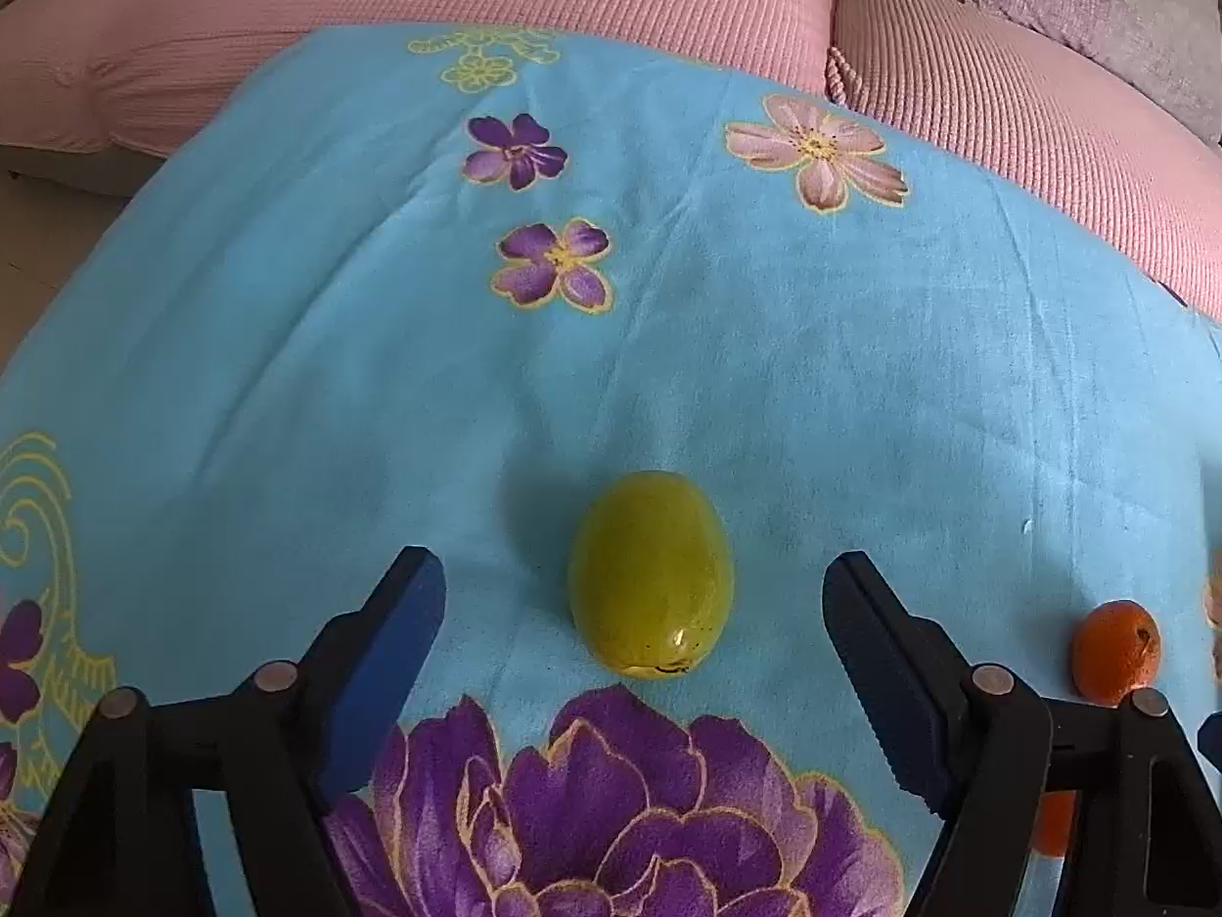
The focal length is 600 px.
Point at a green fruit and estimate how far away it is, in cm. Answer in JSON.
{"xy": [648, 561], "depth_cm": 12.5}
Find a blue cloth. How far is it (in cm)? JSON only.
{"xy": [284, 380], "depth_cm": 16.1}
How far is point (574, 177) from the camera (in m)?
0.22
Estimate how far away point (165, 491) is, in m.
0.14
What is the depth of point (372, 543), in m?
0.14
